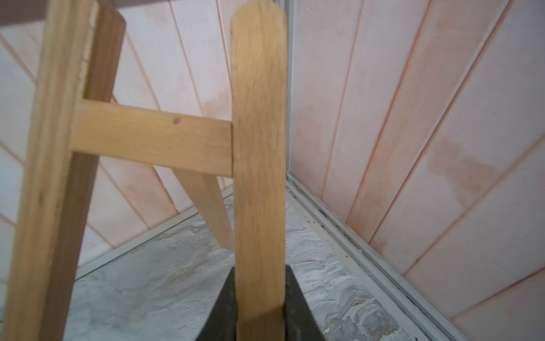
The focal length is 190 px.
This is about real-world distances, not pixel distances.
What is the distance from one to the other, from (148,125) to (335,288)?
0.33m

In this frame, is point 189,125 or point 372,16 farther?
point 372,16

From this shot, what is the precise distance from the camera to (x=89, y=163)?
0.09 meters

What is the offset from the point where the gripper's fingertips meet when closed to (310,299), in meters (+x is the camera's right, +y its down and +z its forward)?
(0.073, 0.134, 0.193)

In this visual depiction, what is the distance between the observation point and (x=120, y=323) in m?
0.29

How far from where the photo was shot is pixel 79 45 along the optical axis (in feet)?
0.26

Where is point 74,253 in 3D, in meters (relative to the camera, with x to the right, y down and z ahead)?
(-0.091, 0.039, 0.092)

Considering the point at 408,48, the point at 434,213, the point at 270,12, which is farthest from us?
the point at 434,213

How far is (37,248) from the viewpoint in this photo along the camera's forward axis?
82mm

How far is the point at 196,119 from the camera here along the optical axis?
0.07 meters

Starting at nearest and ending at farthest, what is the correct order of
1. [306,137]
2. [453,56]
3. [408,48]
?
[453,56], [408,48], [306,137]

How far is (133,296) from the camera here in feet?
1.03

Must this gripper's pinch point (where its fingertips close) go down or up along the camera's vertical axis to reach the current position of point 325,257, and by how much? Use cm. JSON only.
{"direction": "down", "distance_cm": 9.2}

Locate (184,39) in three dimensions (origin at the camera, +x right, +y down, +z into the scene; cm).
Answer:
(-11.5, -18.0, 28.7)

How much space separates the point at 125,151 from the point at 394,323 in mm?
363

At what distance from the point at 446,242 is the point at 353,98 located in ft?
0.75

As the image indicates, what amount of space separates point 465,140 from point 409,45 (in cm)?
11.5

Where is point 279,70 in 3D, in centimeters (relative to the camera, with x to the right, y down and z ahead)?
(0.6, -3.2, 6.7)

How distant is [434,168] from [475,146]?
46 mm

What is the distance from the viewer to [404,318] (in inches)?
10.62

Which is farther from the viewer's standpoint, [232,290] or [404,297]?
[404,297]

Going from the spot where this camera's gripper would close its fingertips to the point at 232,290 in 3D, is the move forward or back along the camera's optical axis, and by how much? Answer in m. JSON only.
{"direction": "back", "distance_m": 0.020}

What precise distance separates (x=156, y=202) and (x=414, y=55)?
18.33 inches

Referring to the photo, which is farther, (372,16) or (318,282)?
(318,282)

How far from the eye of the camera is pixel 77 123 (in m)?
0.08

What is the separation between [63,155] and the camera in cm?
8.1

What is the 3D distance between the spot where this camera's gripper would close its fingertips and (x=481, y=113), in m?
0.26
